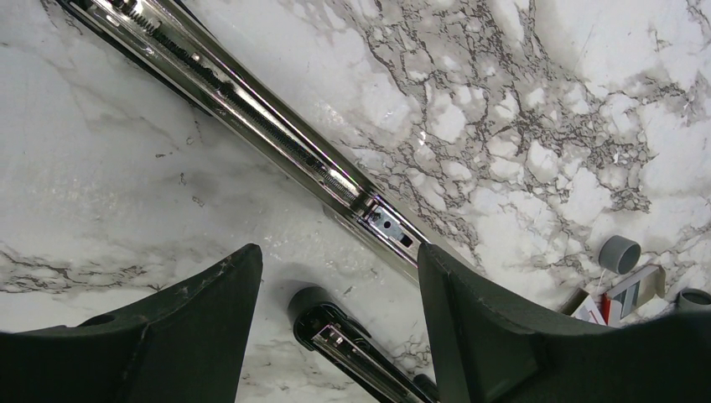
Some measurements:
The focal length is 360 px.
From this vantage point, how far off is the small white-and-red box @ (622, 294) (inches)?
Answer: 13.8
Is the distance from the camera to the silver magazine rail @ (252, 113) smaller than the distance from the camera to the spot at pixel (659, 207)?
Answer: yes
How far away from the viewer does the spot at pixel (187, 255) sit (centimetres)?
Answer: 17.7
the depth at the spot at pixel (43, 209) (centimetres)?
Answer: 14.7
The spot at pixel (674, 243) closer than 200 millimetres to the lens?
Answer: no
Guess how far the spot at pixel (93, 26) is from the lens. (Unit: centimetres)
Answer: 13.3
